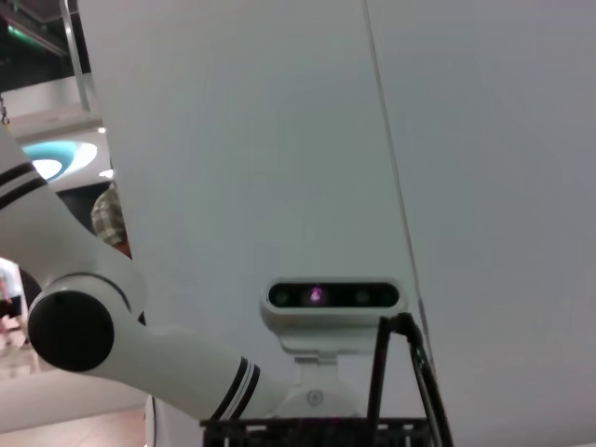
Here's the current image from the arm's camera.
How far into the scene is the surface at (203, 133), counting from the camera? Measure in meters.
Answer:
Approximately 0.797 m.
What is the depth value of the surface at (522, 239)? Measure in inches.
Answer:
I'd say 29.8 in.
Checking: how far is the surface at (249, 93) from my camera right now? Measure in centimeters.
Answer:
It's roughly 78.5 cm from the lens.
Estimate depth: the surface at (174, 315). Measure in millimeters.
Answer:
Somewhere near 818 mm.
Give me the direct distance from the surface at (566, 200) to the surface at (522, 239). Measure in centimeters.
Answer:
7.5 cm or so.
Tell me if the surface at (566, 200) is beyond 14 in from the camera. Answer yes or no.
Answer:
Yes
